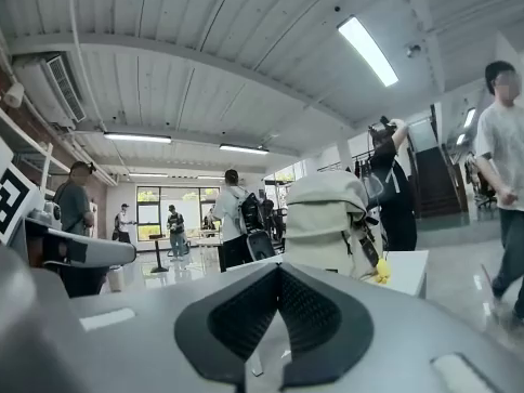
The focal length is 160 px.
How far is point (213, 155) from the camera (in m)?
4.30
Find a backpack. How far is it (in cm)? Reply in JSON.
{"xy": [329, 235], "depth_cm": 50.8}
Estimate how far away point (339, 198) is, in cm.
51.0
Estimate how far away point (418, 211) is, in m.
3.59
